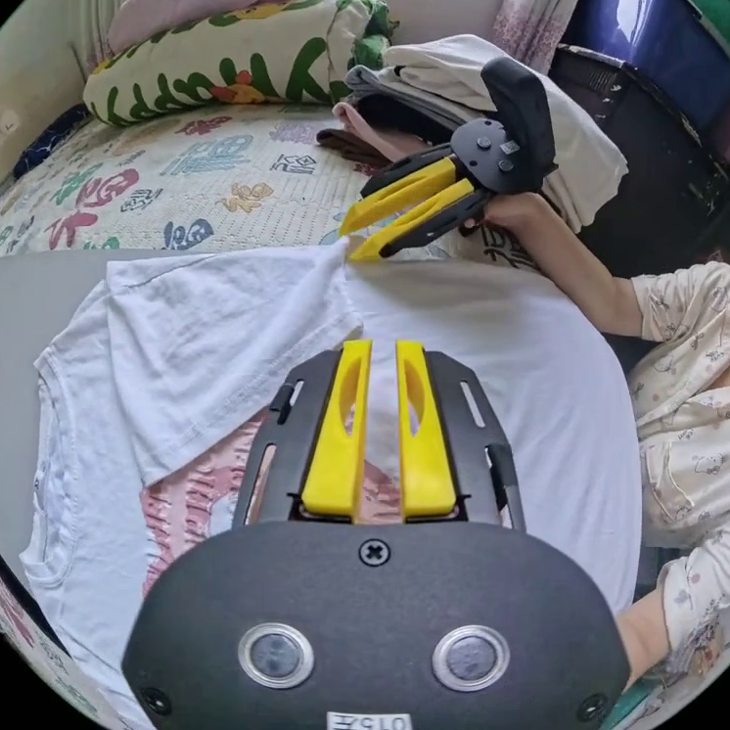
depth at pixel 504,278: 38 cm
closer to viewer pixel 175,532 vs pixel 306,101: pixel 175,532
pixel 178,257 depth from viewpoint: 34 cm
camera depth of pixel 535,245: 37 cm
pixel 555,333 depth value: 36 cm
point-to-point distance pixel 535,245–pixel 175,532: 63 cm
